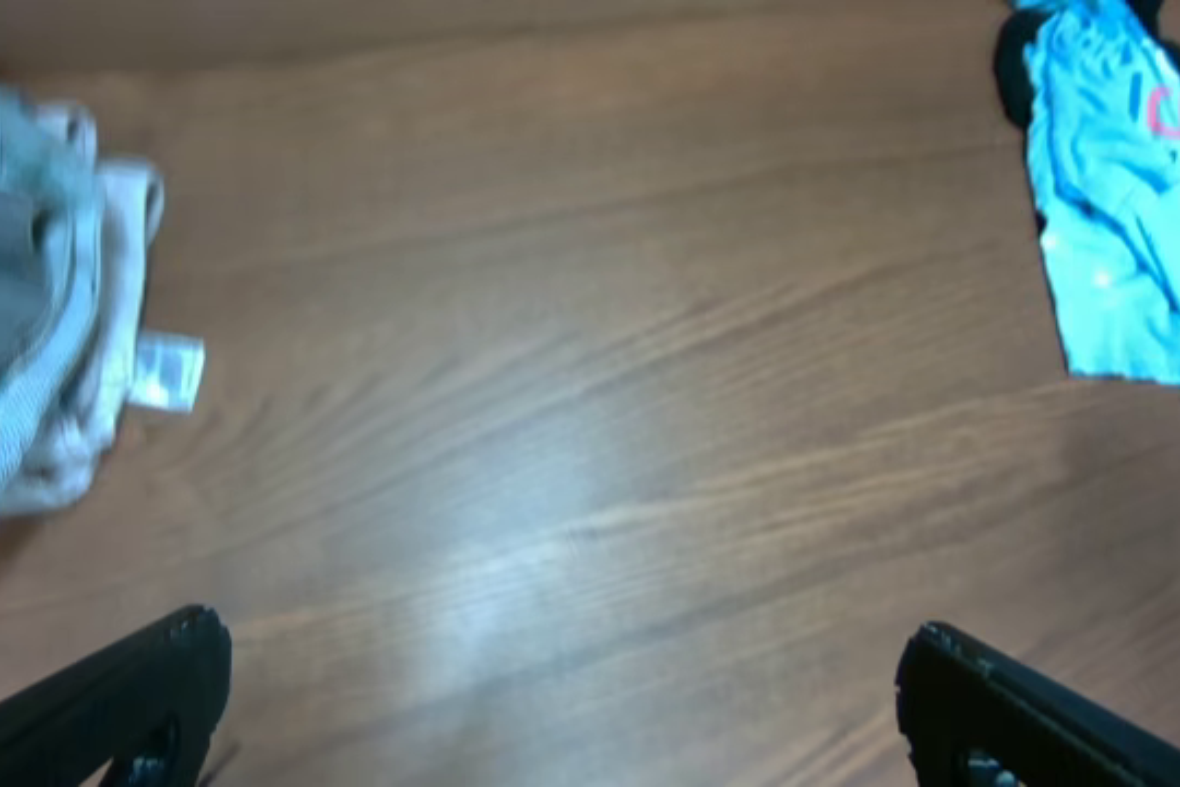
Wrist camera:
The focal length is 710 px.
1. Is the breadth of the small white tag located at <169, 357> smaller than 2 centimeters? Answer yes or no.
No
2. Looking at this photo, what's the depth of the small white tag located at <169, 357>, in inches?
Close to 16.3 inches.
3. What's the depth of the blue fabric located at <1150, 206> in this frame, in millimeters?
Around 591 millimeters.
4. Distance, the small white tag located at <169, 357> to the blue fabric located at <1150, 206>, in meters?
The distance is about 0.758 meters.
